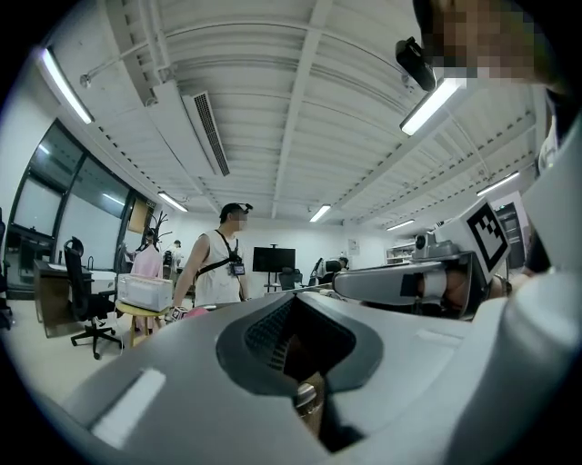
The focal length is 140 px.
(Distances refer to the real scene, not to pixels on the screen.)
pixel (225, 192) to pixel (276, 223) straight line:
2123 millimeters.
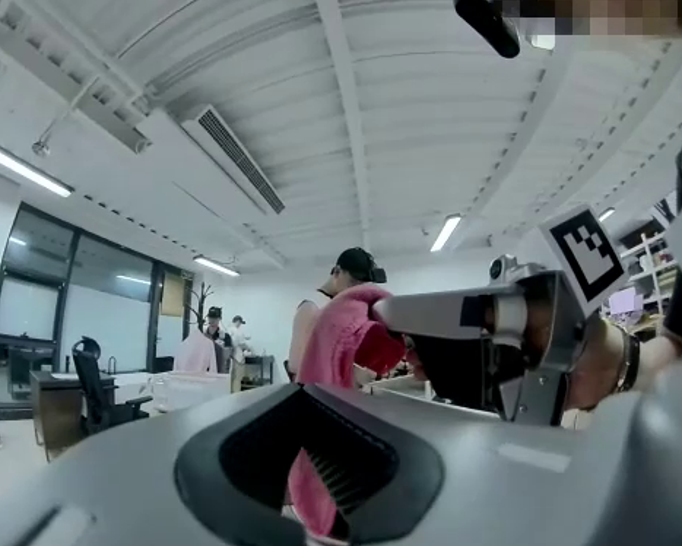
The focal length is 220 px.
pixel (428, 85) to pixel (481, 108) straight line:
732 millimeters.
